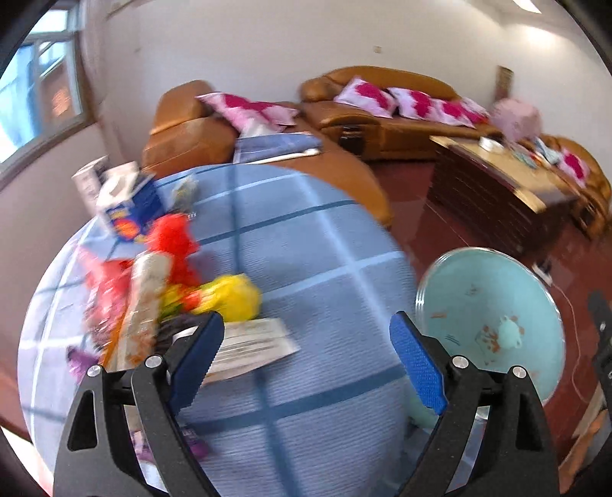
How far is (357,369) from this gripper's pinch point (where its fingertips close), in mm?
63

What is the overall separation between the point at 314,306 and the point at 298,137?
3.422ft

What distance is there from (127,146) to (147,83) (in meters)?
0.694

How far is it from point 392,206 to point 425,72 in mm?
2359

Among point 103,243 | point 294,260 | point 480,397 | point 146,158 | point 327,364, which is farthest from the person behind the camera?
point 146,158

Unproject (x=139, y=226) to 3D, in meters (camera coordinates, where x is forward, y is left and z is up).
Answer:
(0.263, 0.228, 0.035)

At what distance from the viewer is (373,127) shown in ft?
5.132

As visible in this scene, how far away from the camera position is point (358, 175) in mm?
856

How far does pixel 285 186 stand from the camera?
0.339m

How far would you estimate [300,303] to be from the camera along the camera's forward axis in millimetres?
198

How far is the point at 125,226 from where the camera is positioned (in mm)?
261

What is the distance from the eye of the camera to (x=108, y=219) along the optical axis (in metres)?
0.251

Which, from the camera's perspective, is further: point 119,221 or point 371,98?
point 371,98

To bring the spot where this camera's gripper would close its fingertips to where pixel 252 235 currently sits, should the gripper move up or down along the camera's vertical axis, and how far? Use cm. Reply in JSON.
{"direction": "up", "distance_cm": 5.4}

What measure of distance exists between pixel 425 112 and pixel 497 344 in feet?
7.469

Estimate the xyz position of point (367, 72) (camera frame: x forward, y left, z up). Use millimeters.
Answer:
(1819, -615, 1812)

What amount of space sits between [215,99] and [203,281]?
1.263 meters

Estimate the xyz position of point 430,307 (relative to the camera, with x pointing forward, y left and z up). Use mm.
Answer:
(300, -179, -81)

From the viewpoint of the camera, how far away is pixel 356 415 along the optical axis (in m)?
0.124

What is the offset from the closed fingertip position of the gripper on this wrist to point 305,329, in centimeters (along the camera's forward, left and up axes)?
(4.8, 0.1, -2.7)

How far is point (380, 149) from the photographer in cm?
169.8

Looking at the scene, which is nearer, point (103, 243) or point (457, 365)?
point (457, 365)

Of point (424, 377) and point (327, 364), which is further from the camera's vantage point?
point (327, 364)

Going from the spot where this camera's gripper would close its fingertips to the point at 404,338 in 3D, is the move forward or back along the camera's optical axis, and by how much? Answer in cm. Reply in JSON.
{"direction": "back", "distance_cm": 3.7}

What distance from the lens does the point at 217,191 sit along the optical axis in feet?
1.161

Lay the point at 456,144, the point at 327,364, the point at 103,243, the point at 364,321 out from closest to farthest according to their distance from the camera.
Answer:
the point at 327,364
the point at 364,321
the point at 103,243
the point at 456,144

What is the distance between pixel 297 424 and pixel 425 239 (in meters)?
1.234
